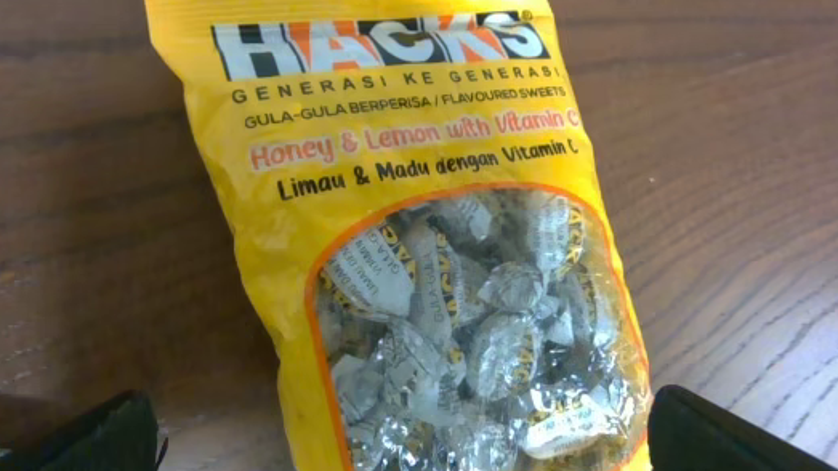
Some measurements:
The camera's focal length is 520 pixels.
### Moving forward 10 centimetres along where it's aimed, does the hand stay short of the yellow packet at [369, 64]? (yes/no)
No

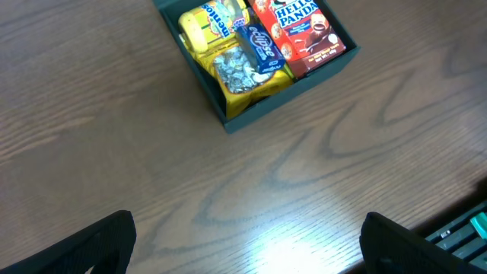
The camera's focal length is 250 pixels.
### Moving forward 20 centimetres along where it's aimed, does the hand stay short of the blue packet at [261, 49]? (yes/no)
Yes

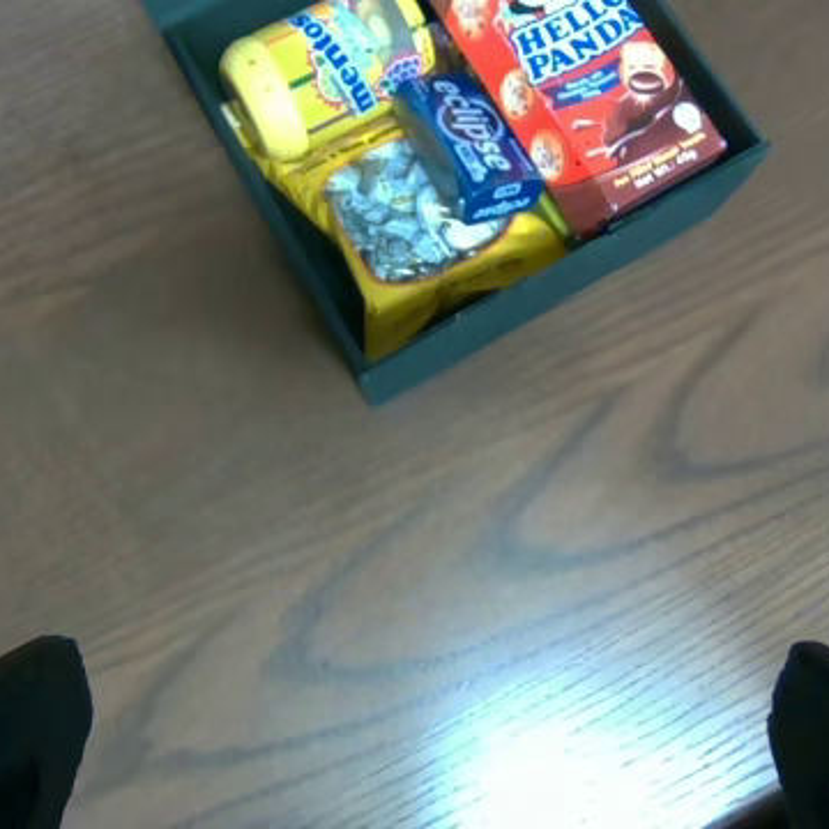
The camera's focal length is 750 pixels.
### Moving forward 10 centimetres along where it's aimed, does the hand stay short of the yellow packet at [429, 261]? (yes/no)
Yes

